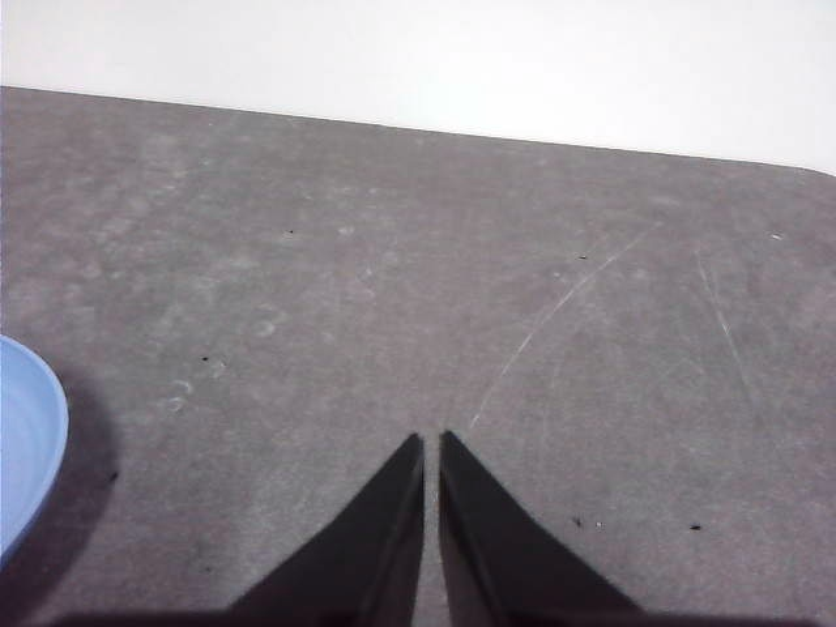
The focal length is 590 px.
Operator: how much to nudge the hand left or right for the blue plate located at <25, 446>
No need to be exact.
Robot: left 7 inches
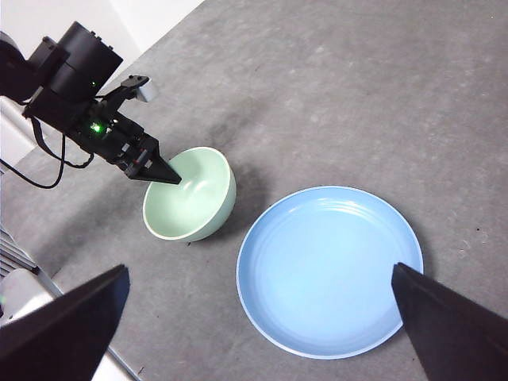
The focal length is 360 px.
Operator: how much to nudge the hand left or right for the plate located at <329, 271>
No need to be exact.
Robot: right 3 inches
